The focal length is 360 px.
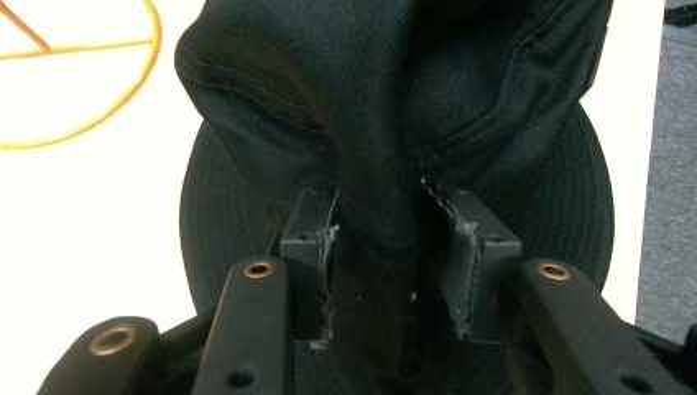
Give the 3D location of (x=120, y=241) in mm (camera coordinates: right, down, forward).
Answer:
(-133, 26, 208)

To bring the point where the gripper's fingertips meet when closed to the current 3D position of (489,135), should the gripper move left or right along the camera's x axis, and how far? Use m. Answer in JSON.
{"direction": "right", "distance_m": 0.037}

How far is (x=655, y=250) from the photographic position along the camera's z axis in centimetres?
84.0

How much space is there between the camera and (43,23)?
0.885 feet

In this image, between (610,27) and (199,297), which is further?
(610,27)

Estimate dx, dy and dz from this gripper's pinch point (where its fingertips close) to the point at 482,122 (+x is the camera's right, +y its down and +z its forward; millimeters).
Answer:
(34, -30, 1)

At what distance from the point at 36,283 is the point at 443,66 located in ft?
0.789

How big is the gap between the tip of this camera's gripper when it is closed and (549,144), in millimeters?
77

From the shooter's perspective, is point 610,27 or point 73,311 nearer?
point 73,311

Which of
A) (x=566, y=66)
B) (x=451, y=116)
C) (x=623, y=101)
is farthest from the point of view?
(x=623, y=101)

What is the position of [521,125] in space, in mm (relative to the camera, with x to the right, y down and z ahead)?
(62, -26, 128)

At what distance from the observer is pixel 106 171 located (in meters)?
0.224

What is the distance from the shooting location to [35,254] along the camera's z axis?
0.675 ft

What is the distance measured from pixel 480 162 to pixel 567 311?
5.2 centimetres

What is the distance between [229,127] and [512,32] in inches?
4.05

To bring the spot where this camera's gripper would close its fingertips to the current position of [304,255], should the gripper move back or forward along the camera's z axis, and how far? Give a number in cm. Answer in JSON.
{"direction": "back", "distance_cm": 3.8}

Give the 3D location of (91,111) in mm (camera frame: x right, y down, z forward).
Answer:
(-174, -58, 241)

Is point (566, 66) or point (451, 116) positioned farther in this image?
point (566, 66)

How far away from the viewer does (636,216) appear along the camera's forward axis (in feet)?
0.692

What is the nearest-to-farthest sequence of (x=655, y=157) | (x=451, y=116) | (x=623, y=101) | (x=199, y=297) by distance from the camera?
(x=451, y=116) < (x=199, y=297) < (x=623, y=101) < (x=655, y=157)

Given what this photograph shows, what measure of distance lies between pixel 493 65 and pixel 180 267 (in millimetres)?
186

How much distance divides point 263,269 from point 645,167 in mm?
257

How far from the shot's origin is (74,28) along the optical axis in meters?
0.267

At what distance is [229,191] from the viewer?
20.7 centimetres

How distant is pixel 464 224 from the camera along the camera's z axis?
8.2 centimetres

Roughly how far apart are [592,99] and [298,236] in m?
0.254

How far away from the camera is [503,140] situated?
123mm
